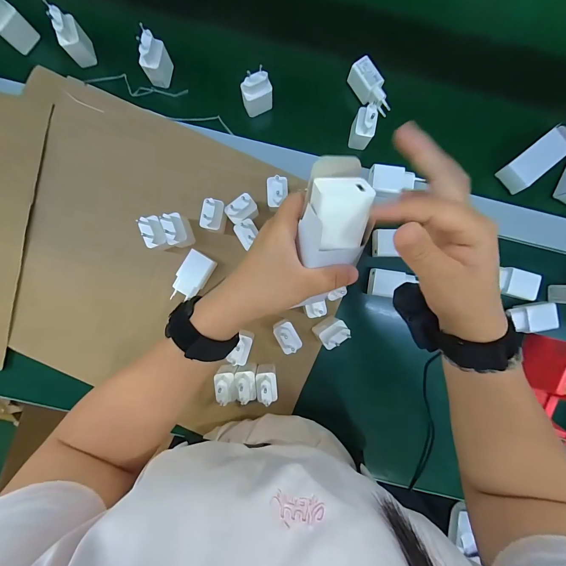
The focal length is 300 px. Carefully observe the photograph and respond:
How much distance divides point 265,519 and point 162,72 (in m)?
0.537

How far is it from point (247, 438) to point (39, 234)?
0.424 metres

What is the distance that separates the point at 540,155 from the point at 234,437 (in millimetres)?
570

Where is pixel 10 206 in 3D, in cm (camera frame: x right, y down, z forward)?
(-45.2, -12.6, 50.4)

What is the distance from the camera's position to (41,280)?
1.546 ft

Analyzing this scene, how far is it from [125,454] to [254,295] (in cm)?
17.1

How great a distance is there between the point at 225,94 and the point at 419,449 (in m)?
0.660

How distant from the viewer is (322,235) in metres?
0.213

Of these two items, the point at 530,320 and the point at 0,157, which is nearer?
the point at 530,320

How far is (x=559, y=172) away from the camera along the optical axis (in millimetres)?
477

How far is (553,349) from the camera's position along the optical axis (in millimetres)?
417

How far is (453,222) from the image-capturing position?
0.188 m

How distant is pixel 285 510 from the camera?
0.199 m

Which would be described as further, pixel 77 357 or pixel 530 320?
pixel 77 357

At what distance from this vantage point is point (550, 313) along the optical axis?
17.07 inches

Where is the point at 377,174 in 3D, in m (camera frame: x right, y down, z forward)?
(0.133, -0.153, 0.429)

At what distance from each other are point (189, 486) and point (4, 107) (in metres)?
0.602

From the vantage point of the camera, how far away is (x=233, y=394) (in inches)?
16.10

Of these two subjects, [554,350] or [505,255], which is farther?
[505,255]

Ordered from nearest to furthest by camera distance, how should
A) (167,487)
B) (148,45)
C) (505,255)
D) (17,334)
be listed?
(167,487) < (148,45) < (17,334) < (505,255)

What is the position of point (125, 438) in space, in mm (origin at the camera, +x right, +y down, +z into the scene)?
(-130, 128, 251)

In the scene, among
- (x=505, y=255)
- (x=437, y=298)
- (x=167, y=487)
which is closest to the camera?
(x=167, y=487)

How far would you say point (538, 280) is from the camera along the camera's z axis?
17.13 inches
